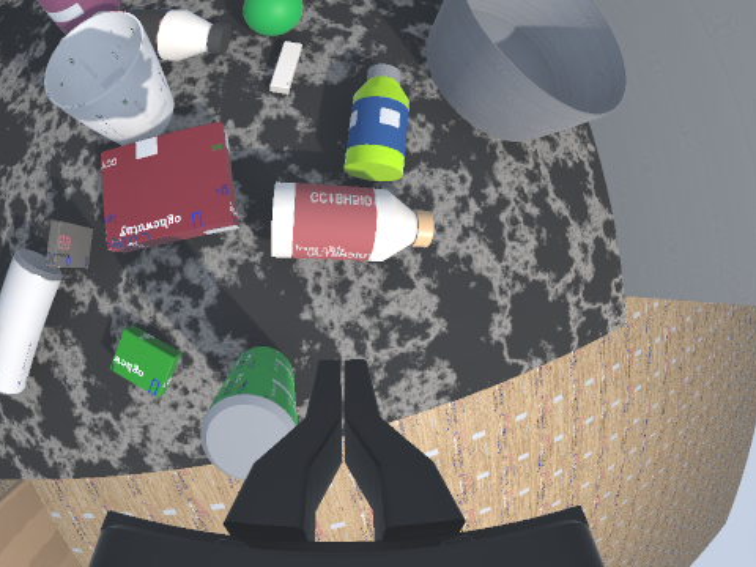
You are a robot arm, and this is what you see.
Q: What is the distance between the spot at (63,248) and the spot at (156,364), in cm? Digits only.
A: 12.5
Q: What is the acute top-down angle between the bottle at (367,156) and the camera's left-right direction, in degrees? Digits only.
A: 83
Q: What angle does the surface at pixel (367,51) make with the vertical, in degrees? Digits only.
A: 90
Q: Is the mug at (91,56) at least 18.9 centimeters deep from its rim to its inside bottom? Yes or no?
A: No
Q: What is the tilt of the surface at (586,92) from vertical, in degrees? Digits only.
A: 5
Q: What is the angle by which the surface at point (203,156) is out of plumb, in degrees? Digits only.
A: 90
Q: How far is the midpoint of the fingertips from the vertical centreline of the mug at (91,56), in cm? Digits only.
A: 24.5
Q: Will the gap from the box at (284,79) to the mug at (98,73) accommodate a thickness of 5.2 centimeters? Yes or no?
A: Yes
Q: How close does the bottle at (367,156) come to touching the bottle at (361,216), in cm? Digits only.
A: 1.5
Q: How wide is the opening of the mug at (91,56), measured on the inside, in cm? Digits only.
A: 8.0
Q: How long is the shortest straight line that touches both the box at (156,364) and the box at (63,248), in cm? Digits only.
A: 7.0
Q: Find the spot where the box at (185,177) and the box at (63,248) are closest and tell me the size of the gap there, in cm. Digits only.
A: 3.2
